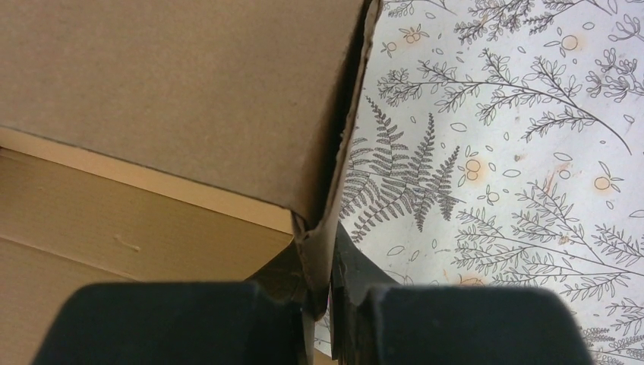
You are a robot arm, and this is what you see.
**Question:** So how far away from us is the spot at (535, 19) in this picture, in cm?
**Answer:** 20.3 centimeters.

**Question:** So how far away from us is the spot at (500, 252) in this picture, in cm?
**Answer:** 21.6 centimeters.

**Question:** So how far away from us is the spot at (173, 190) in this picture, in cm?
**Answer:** 22.4 centimeters.

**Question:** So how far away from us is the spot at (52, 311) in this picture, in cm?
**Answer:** 19.9 centimeters.

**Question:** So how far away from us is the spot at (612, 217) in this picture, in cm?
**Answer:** 20.5 centimeters.

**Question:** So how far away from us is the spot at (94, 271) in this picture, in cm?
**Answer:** 21.0 centimeters.

